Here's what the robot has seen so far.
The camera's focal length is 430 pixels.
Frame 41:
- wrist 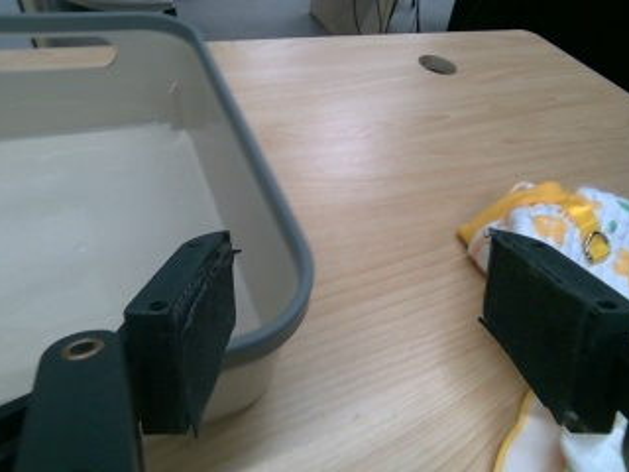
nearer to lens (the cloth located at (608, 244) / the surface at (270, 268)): the surface at (270, 268)
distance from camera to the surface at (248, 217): 23.4 centimetres
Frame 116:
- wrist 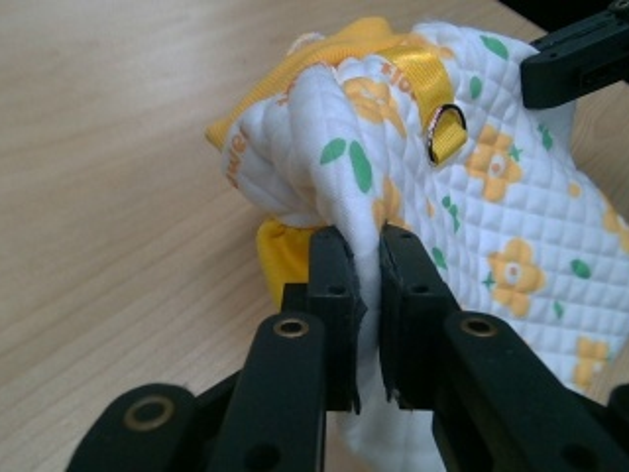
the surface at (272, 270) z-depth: 16.6 centimetres
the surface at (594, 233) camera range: 17.9 centimetres
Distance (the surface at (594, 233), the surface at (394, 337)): 14.5 centimetres
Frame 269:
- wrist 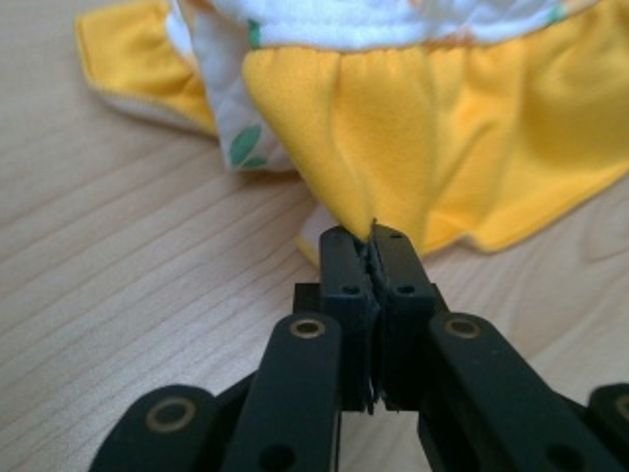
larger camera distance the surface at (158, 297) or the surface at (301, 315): the surface at (158, 297)
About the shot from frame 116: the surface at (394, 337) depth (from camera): 8.0 centimetres
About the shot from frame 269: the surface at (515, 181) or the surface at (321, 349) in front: the surface at (321, 349)
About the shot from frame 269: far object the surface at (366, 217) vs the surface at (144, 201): the surface at (144, 201)
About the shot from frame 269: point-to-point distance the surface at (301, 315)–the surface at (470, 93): 10.6 centimetres
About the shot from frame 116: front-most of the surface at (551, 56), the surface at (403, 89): the surface at (403, 89)
